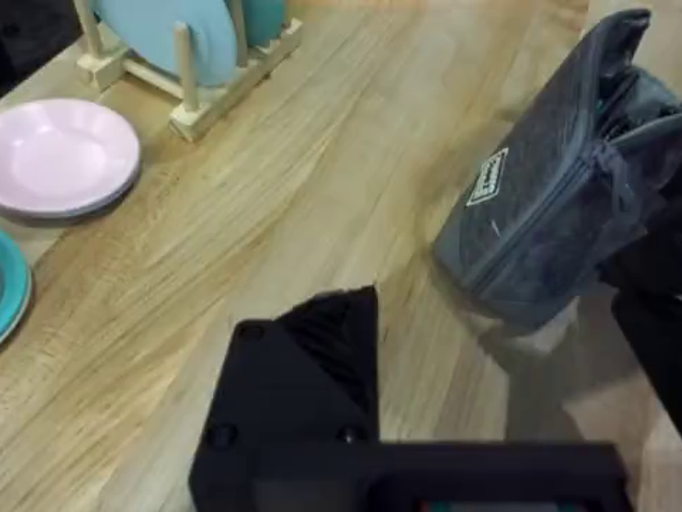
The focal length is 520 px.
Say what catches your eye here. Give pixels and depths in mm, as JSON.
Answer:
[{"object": "wooden dish rack", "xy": [198, 93], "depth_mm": 320}, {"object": "bag", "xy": [553, 199], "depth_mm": 232}, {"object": "teal plate", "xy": [16, 282], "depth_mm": 245}, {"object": "pink plate", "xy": [56, 154], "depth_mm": 292}]

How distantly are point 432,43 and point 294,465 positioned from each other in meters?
0.383

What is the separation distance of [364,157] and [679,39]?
14.24 inches

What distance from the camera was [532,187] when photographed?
243 mm

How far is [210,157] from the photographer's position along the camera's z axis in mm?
317

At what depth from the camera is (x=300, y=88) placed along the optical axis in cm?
35.9

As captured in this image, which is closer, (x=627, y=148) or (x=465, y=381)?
(x=627, y=148)

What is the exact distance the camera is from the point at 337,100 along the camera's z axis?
1.177 ft

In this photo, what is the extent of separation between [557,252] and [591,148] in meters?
0.053

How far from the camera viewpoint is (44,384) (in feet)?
0.780

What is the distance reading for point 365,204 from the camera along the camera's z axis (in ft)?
1.032

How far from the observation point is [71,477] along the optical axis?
0.220 m

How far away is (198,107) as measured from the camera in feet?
1.033

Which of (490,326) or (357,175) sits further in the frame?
(357,175)

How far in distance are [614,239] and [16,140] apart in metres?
0.319

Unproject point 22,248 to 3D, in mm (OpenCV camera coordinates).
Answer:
(-158, -4, 270)

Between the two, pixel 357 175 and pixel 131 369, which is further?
pixel 357 175

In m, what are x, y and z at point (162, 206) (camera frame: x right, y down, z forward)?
(-0.098, -0.027, 0.294)
